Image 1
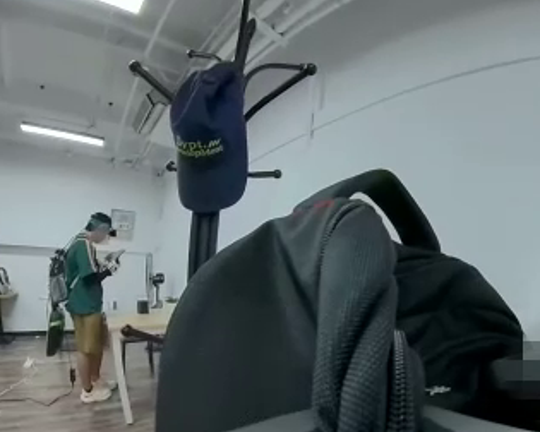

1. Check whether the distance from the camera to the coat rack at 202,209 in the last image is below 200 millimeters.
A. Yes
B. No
B. No
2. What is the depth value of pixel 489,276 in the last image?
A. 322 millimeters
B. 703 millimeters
B. 703 millimeters
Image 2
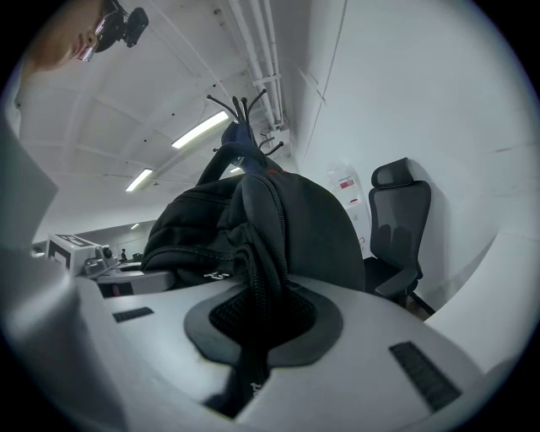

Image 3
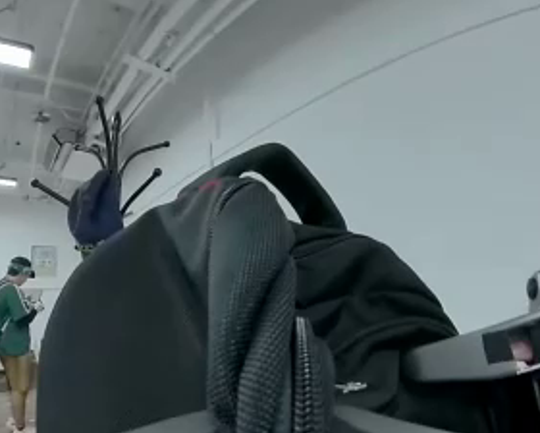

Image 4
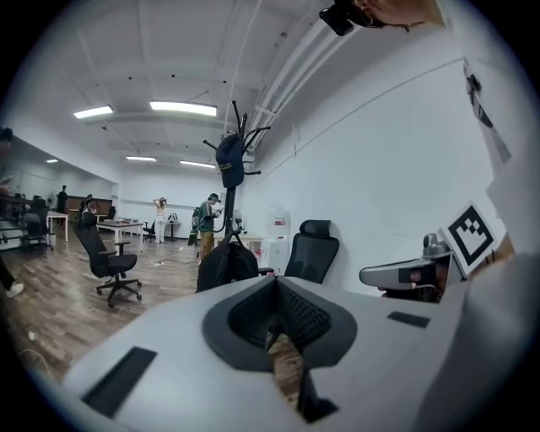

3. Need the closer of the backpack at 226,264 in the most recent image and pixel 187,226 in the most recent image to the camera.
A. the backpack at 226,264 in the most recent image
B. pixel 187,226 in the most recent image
A. the backpack at 226,264 in the most recent image
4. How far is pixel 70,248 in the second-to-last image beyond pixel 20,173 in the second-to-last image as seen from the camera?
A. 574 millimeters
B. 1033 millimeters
B. 1033 millimeters
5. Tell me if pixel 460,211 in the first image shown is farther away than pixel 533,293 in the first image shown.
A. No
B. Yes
B. Yes
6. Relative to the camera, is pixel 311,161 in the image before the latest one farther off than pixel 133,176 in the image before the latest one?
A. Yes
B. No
B. No
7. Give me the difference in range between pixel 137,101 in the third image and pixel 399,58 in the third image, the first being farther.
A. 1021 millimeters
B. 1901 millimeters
A. 1021 millimeters
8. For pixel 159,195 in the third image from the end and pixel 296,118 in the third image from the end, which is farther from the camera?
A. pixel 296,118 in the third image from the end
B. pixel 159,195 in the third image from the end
B. pixel 159,195 in the third image from the end
